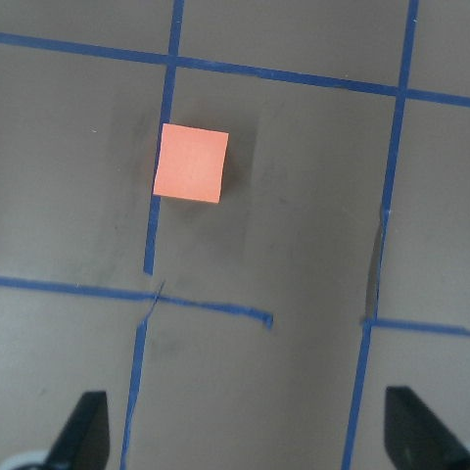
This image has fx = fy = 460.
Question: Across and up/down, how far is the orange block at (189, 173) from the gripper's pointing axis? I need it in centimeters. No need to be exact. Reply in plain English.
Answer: To center the orange block at (189, 173) on the tool axis, the gripper moves 3 cm to the left and 8 cm up.

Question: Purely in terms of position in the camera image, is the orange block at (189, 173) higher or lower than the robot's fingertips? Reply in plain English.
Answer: The orange block at (189, 173) is higher in the camera image.

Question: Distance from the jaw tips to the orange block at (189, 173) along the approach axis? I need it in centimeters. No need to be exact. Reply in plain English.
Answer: Projected onto the approach axis, the distance from the fingertips to the orange block at (189, 173) comes to 25 cm.

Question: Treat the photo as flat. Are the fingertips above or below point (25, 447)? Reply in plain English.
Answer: The fingertips appear above point (25, 447) in the photo.

